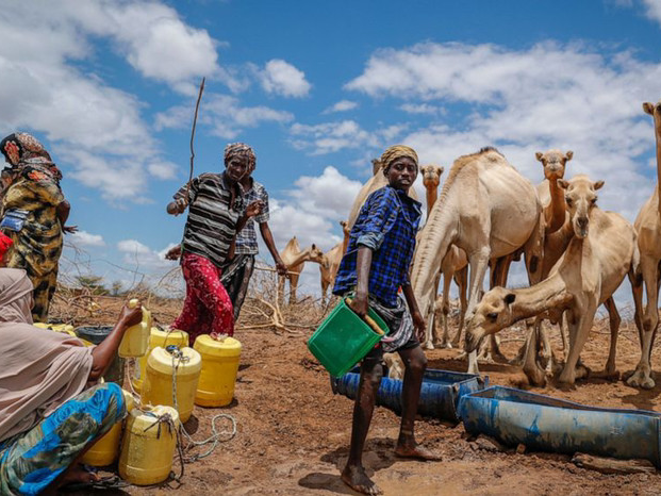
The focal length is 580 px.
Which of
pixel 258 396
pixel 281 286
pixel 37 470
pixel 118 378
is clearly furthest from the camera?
pixel 281 286

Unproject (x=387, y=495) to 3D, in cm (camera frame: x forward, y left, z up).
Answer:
(379, -38, -163)

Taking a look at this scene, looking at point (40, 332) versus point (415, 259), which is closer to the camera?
point (40, 332)

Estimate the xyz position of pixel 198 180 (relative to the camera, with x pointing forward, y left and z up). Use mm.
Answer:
(5676, 1259, 649)

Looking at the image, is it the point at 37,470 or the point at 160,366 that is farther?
the point at 160,366

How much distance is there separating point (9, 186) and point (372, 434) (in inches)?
159

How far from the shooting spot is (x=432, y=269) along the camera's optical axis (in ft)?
22.8

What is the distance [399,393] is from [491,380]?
2.06 metres

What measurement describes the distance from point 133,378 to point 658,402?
5825 mm

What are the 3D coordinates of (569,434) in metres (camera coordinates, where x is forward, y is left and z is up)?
(4.21, -1.79, -1.40)

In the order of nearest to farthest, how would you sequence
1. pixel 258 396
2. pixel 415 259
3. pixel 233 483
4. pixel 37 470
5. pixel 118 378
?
pixel 37 470
pixel 233 483
pixel 118 378
pixel 258 396
pixel 415 259

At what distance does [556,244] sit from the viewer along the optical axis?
29.8ft

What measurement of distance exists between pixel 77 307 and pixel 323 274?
32.1 ft

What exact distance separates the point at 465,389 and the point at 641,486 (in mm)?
1692

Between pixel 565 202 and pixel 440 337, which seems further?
pixel 440 337

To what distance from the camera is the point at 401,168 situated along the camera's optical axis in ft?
13.7

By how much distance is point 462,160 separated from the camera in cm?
845

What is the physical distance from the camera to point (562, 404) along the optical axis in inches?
184

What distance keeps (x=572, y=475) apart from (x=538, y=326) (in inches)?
142

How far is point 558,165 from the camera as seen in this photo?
26.1 feet

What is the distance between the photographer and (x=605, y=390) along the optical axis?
23.5 ft

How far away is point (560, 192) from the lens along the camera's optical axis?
839cm

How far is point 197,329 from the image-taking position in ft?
19.0
